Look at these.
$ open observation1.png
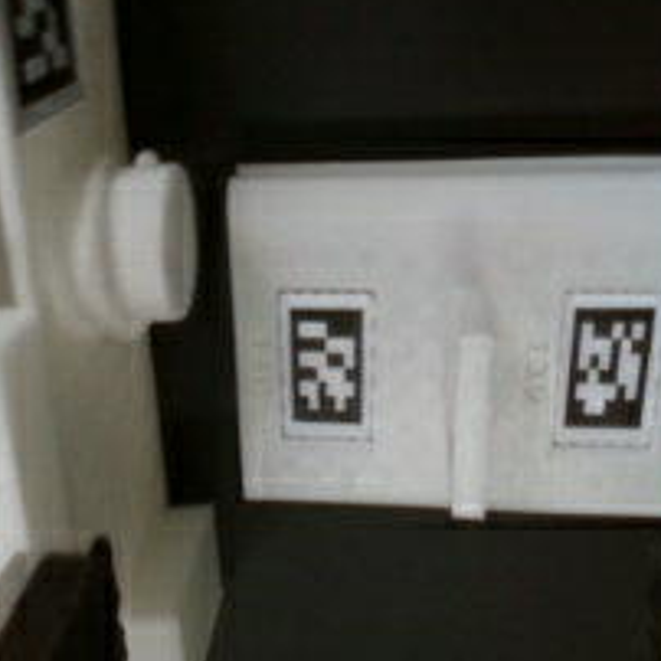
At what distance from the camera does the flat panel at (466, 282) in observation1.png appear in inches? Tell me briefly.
Around 5.2 inches.
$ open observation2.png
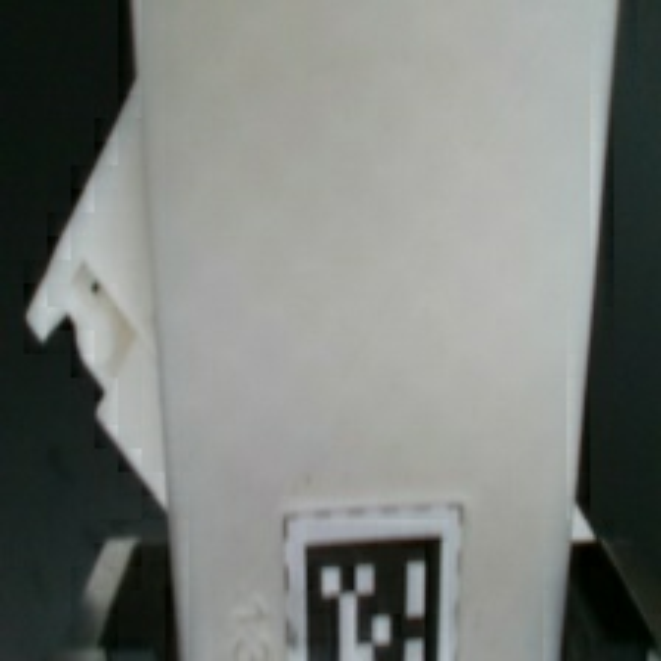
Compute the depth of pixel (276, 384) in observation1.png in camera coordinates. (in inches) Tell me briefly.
About 5.7 inches.
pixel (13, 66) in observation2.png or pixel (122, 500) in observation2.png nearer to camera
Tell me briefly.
That would be pixel (13, 66) in observation2.png.
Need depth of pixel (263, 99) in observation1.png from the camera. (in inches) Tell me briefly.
5.5 inches from the camera.
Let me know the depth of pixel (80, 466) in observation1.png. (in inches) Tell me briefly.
Its depth is about 4.9 inches.
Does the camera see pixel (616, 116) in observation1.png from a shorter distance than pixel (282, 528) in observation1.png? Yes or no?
Yes
